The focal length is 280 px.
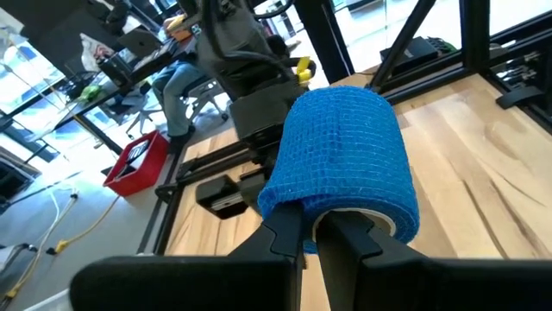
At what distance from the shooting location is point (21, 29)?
109.35 inches

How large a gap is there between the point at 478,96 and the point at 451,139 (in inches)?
4.52

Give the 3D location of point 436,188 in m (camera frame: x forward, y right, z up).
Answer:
(0.430, 0.247, -0.047)

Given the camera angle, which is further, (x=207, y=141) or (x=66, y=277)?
(x=66, y=277)

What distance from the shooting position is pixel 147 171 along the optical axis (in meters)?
2.361

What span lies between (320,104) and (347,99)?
1.0 centimetres

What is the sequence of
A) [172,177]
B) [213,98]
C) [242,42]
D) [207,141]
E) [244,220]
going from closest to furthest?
1. [242,42]
2. [244,220]
3. [207,141]
4. [172,177]
5. [213,98]

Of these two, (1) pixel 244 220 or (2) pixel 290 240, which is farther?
(1) pixel 244 220

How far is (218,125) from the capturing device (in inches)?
99.70

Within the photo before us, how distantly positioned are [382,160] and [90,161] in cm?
401.7

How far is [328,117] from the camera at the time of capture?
104 millimetres

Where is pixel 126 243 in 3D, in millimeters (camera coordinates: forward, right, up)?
(2017, -1108, -618)

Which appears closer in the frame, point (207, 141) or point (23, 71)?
point (207, 141)

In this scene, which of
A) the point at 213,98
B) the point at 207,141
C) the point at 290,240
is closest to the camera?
the point at 290,240

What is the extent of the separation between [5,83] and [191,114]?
2196mm

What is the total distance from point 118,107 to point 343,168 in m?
3.503

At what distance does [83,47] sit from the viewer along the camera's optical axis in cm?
287.1

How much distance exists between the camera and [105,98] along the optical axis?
80.45 inches

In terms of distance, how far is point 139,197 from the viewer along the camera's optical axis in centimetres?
238.0

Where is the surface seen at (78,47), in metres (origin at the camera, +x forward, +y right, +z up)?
(2.873, -2.080, 1.159)

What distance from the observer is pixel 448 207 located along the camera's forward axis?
1.321ft

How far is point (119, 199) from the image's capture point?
8.286 feet

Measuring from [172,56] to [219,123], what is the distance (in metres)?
0.815
